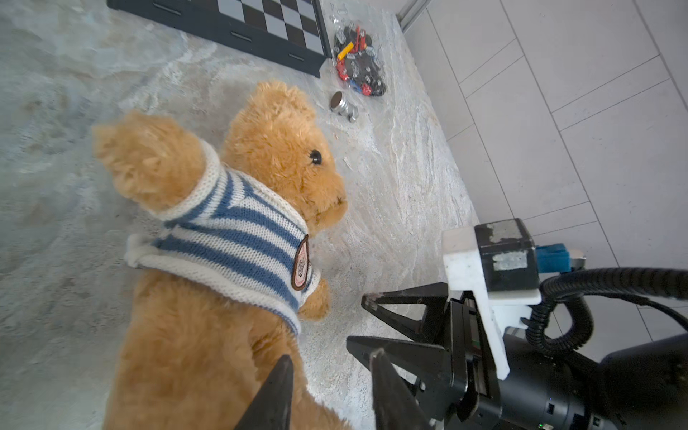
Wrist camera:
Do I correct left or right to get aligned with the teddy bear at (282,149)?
left
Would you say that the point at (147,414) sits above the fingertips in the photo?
no
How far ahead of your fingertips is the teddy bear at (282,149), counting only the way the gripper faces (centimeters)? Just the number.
12
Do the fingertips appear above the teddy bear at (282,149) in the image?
no
